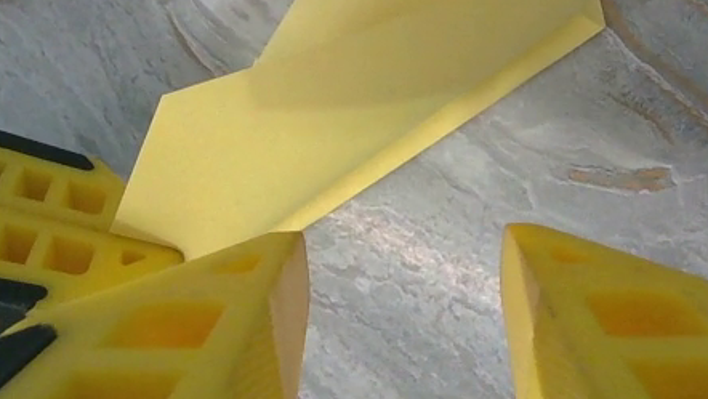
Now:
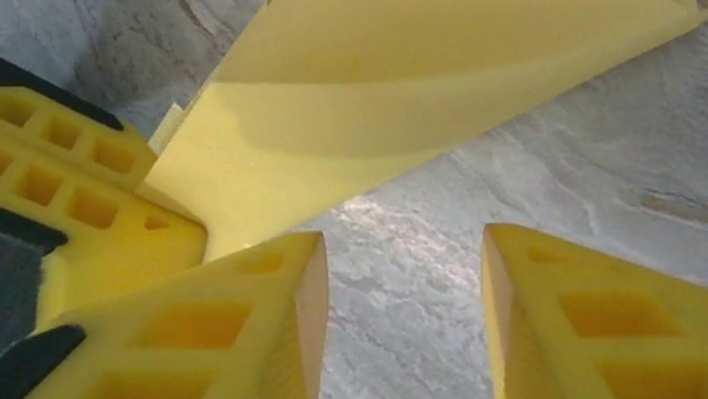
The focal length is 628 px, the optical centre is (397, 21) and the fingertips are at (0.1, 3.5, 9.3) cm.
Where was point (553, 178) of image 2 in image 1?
[494, 163]
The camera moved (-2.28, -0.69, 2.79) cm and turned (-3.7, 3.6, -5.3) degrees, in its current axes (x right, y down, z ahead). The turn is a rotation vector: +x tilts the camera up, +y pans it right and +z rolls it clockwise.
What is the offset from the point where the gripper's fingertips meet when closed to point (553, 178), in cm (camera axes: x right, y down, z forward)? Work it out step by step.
In image 1: (494, 163)
Lens distortion: small
With the camera's turn undone = (494, 163) rotated by (3.7, -3.6, 5.3) degrees = (442, 126)
Disparity in x = 442 − 553 = -111 px
Pixels from centre = 442 − 397 = 45 px
Depth = (focal length × move right − pixels from centre × move ahead) ÷ disparity = (628 × (-2.28) − 45 × 2.79) ÷ (-111) = (-1431.84 − 125.55) ÷ (-111) = -1557.39 ÷ (-111) = 14.0 cm
Right of the camera = (x − centre x) × depth ÷ focal length = (553 − 397) × 14.0 ÷ 628 = 3.5 cm
Down from the camera = (y − centre y) × depth ÷ focal length = (178 − 21) × 14.0 ÷ 628 = 3.5 cm
Offset = (right, down, depth) − fingertips = (3.5, 3.5, 14.0) − (0.1, 3.5, 9.3) = (3.4, 0.0, 4.7) cm
Between the fingers? no
